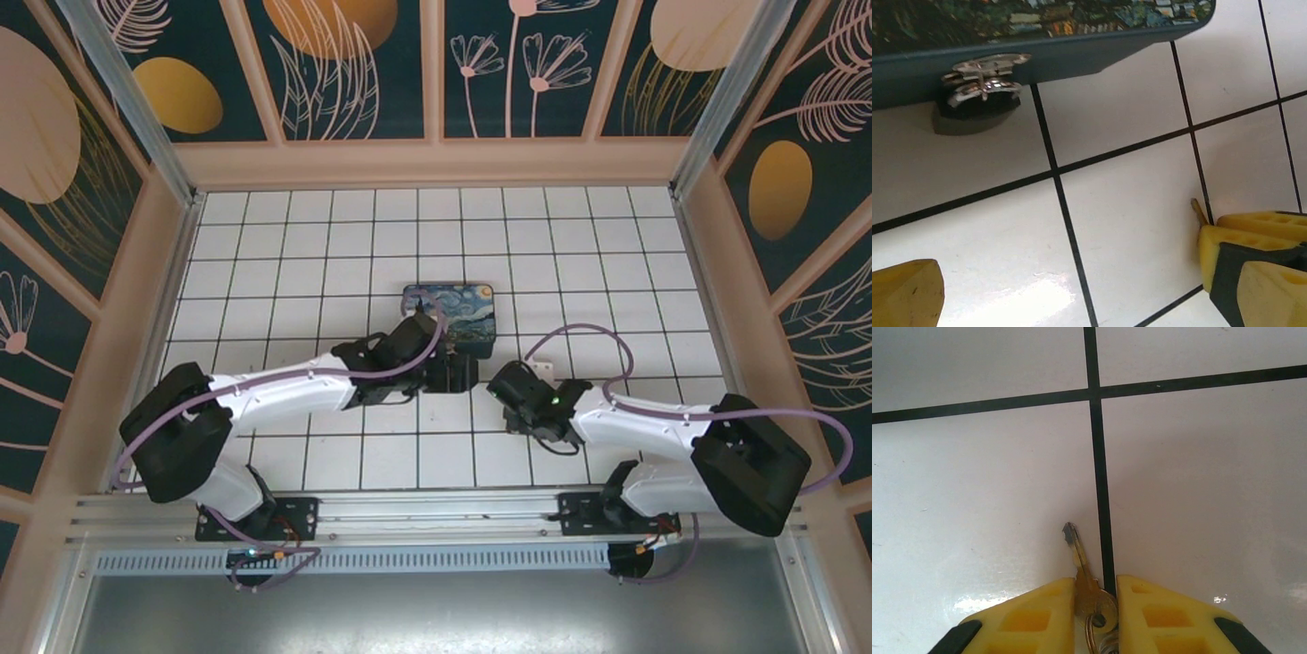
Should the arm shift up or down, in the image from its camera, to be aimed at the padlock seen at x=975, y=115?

up

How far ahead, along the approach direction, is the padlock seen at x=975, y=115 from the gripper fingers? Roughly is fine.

about 0.06 m

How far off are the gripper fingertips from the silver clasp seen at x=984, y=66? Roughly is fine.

about 0.07 m

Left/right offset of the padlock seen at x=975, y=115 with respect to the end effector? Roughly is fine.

left: 0.04 m

